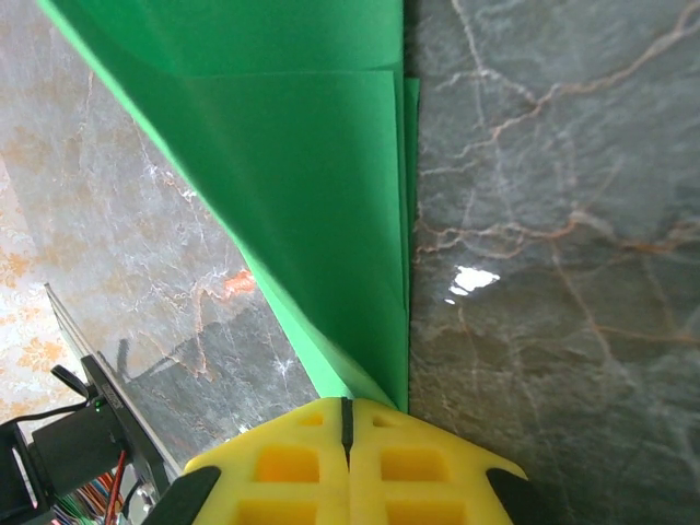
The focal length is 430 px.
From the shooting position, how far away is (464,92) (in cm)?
5.2

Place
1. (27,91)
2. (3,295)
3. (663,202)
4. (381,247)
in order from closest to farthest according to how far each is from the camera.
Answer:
(663,202), (381,247), (27,91), (3,295)

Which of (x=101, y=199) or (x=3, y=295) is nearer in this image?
(x=101, y=199)

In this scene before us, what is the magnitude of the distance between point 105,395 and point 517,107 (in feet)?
1.460

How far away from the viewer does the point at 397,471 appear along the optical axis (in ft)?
0.234

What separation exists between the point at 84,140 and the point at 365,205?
0.182 metres

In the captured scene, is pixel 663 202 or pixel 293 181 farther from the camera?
pixel 293 181

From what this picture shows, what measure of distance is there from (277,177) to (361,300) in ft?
0.084

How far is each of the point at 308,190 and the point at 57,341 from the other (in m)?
0.710

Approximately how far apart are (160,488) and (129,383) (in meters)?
0.088

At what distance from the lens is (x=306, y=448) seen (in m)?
0.070

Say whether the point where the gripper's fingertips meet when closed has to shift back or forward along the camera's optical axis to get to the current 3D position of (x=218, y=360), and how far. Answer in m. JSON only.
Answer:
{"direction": "forward", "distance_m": 0.058}

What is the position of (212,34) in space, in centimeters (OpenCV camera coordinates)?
(-2.4, -3.7, 7.0)

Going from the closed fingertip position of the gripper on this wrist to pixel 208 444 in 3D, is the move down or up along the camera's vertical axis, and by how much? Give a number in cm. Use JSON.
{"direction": "down", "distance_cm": 5.3}

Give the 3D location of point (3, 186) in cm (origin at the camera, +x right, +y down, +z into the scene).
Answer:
(-43.7, -9.0, 52.7)

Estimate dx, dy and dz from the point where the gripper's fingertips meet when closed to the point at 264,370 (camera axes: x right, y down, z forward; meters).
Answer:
(-0.027, -0.003, 0.031)

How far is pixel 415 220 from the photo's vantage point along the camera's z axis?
0.065 meters

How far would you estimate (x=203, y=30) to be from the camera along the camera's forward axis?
2.80 inches

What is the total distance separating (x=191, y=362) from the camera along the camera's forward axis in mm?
177

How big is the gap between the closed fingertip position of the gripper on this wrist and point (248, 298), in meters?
0.045

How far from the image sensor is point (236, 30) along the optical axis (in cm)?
6.8

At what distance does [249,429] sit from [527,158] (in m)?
0.136

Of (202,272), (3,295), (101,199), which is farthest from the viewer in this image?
(3,295)

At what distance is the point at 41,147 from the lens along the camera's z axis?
0.280 metres

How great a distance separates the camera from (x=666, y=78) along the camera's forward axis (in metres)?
0.038

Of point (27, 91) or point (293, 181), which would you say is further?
point (27, 91)

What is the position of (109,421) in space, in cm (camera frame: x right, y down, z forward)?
(-21.4, 14.3, 37.1)
